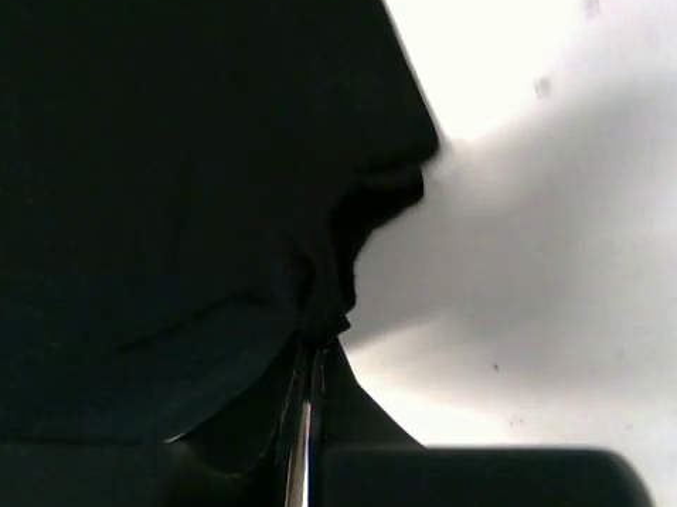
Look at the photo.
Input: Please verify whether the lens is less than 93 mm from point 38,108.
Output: No
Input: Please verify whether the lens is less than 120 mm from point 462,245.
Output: No
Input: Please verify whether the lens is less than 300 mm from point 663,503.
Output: Yes
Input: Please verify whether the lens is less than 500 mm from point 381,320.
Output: Yes
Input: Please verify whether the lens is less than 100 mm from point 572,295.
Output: No
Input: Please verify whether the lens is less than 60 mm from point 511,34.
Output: No
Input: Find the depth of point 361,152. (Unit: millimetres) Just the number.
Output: 174
